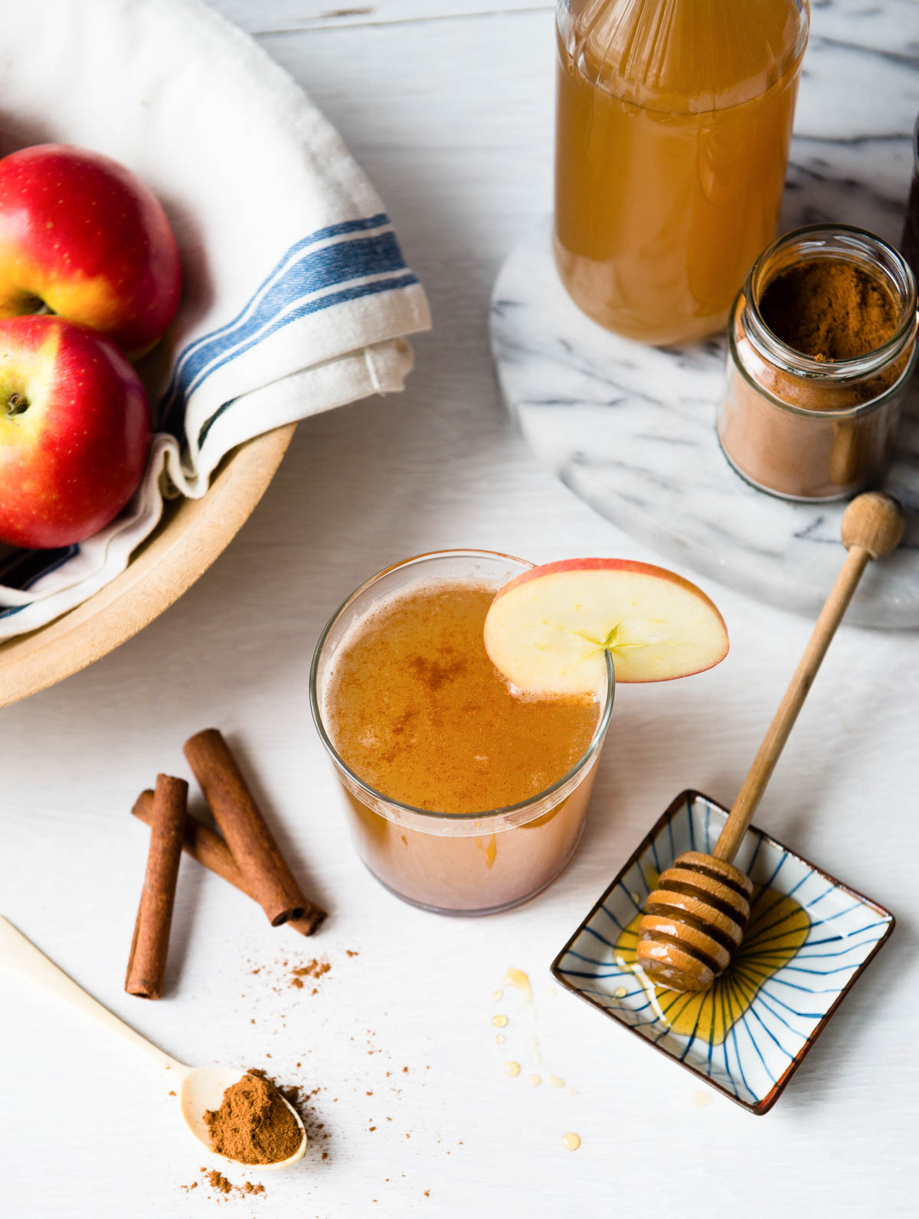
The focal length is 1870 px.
The longest visible dimension of the second cinnamon stick at [158, 889] is 6.5 cm.
The estimated width of the square ceramic dish is 8.4 cm.
The square ceramic dish is at a depth of 53.9 cm.
The span of the clear drinking glass at [473, 835] from edge to edge is 7.6 cm.
